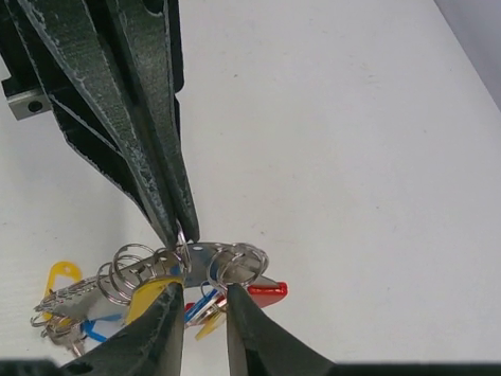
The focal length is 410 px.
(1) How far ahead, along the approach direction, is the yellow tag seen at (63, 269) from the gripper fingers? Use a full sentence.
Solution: In the gripper's forward direction, the gap from the tips to the yellow tag seen at (63, 269) measures 94mm.
